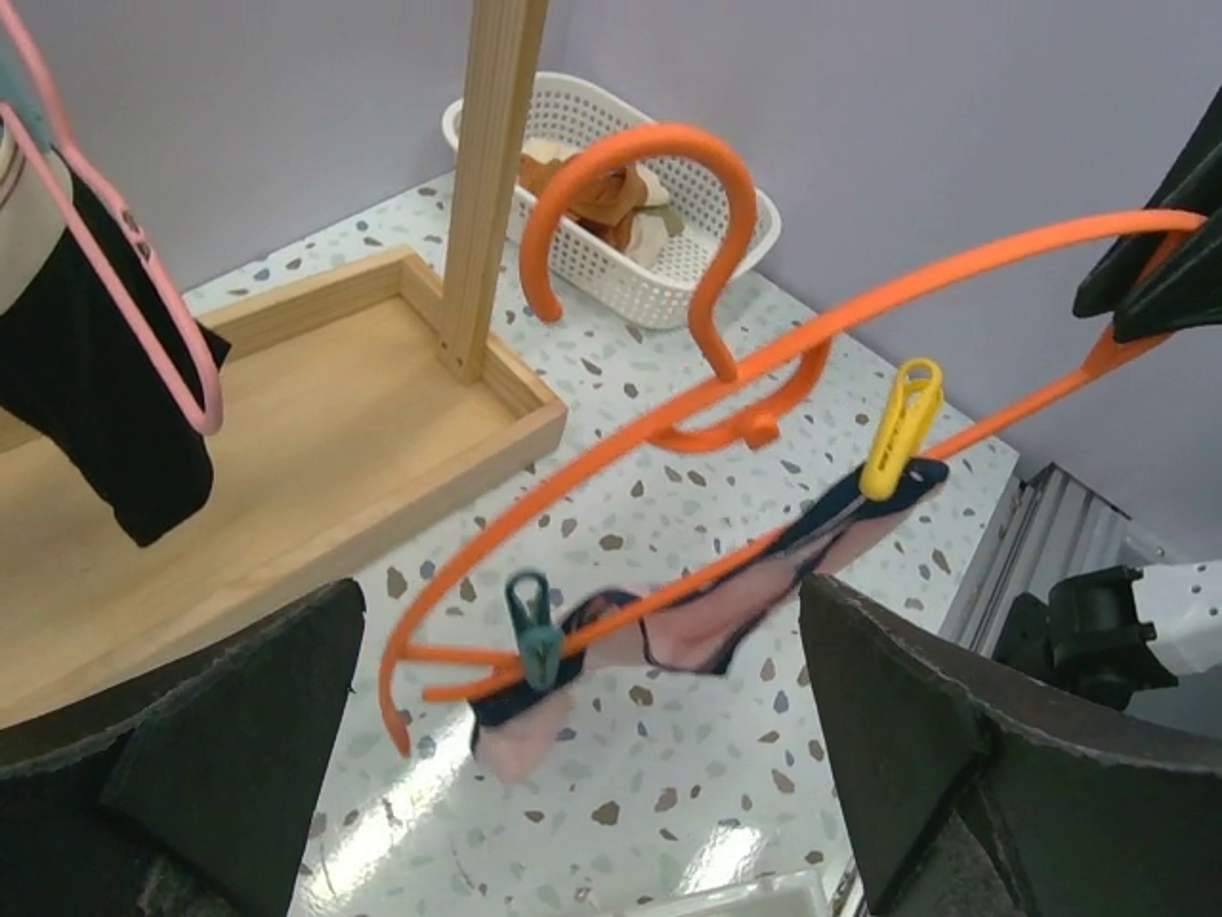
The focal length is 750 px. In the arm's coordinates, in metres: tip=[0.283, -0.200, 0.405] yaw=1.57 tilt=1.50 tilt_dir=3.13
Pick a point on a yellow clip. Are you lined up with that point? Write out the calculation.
Yellow clip: pixel (898, 430)
Spot straight below the gripper: (457, 885)
Error right in the picture: about 0.131 m
Error up in the picture: about 0.112 m
Picture right, in the arm's axes = (cos(yaw), sin(yaw)) = (cos(1.57), sin(1.57)) = (0.001, 1.000)
Picture up, in the arm's axes = (-sin(yaw), cos(yaw)) = (-1.000, 0.001)
Move = error right * picture right + error up * picture up = 0.131 * (0.001, 1.000) + 0.112 * (-1.000, 0.001) = (-0.112, 0.131) m
Target = tip + move = (0.283, -0.200) + (-0.112, 0.131) = (0.171, -0.069) m
Length of the move = sqrt((-0.112)^2 + 0.131^2) = 0.172 m
Lined up (within 0.02 m)? 0.172 >= 0.02, so no
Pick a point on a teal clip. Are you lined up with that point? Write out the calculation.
Teal clip: pixel (531, 633)
Spot straight below the gripper: (457, 885)
Error right in the picture: about 0.006 m
Error up in the picture: about 0.054 m
Picture right, in the arm's axes = (cos(yaw), sin(yaw)) = (cos(1.57), sin(1.57)) = (0.001, 1.000)
Picture up, in the arm's axes = (-sin(yaw), cos(yaw)) = (-1.000, 0.001)
Move = error right * picture right + error up * picture up = 0.006 * (0.001, 1.000) + 0.054 * (-1.000, 0.001) = (-0.054, 0.006) m
Target = tip + move = (0.283, -0.200) + (-0.054, 0.006) = (0.229, -0.194) m
Length of the move = sqrt((-0.054)^2 + 0.006^2) = 0.054 m
Lined up (within 0.02 m)? 0.054 >= 0.02, so no
